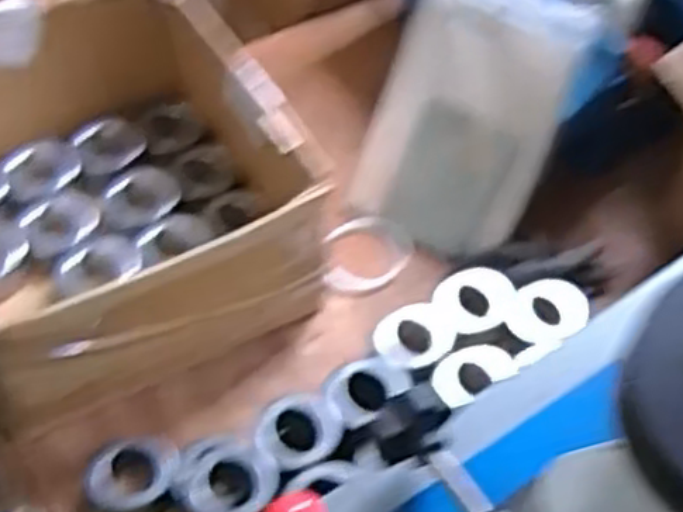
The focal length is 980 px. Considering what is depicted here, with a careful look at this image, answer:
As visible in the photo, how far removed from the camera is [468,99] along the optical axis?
38.96 inches

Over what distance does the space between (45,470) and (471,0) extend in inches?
22.85

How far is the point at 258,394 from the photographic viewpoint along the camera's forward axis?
90.6 cm

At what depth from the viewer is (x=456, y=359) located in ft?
2.931

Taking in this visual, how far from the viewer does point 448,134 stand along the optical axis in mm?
1004

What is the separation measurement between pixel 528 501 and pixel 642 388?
0.127 metres

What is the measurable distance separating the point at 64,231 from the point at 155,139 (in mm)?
144

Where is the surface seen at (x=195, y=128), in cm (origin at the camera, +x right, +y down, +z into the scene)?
(-15.0, -13.2, 105.7)

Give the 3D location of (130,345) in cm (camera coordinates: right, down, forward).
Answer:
(-16.9, 7.4, 81.2)

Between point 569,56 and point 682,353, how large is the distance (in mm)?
524

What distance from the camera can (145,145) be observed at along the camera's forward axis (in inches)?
40.58

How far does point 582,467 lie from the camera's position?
51.7 cm

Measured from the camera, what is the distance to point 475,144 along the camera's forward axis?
99.0 centimetres

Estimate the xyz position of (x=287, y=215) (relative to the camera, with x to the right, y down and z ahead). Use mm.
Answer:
(-42, -32, 819)

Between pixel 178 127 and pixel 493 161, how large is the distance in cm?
33.5

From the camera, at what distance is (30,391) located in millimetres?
805

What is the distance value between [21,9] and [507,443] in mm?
600

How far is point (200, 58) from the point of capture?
0.971m
